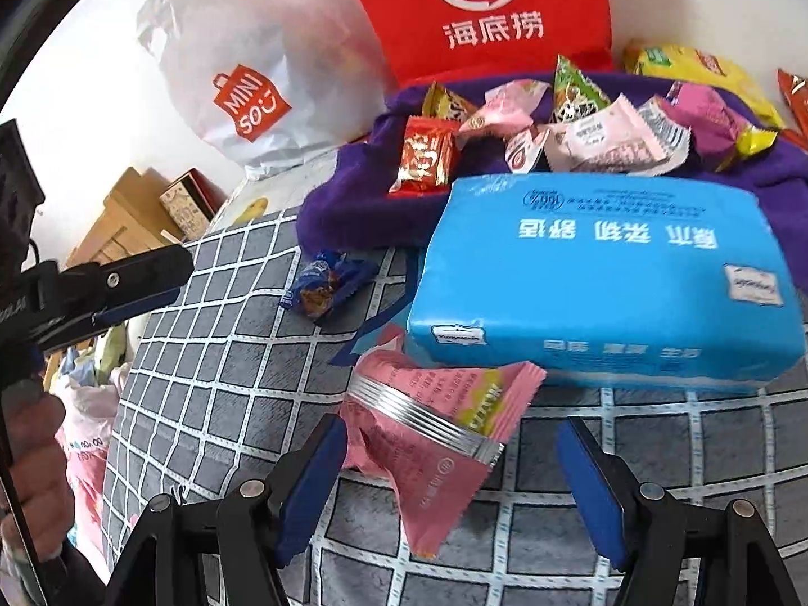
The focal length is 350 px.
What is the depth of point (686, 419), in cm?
12.5
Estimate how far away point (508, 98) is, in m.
0.197
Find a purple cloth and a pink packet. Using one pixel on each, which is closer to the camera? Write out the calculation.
Purple cloth: at (350, 214), depth ≈ 20.7 cm
Pink packet: at (434, 478), depth ≈ 11.2 cm
Compare the depths: 11.2 < 20.7
Closer: pink packet
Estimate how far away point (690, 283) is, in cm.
9.7
